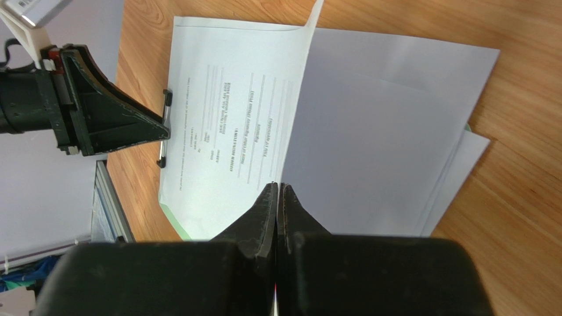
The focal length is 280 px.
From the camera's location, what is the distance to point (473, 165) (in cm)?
12.5

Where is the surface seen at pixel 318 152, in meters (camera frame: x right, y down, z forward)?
(0.027, -0.003, 0.186)

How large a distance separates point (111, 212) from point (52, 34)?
1.172 ft

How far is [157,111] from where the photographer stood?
0.378 metres

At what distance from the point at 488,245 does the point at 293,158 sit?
0.120 m

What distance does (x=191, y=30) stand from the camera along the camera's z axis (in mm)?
293

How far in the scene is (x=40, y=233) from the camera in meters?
0.699

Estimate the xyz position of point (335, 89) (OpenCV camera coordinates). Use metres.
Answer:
(0.036, -0.041, 0.173)

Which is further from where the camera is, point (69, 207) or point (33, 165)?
point (69, 207)

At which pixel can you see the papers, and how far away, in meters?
(231,112), 0.251 meters

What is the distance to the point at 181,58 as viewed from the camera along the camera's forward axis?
31.1 centimetres

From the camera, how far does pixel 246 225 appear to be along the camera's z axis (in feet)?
0.291

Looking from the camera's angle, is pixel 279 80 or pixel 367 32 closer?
pixel 367 32

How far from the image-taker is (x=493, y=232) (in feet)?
0.400

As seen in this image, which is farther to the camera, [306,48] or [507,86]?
[306,48]

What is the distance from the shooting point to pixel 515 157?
114mm

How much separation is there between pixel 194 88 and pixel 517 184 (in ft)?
0.894

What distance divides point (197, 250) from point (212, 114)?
9.89 inches
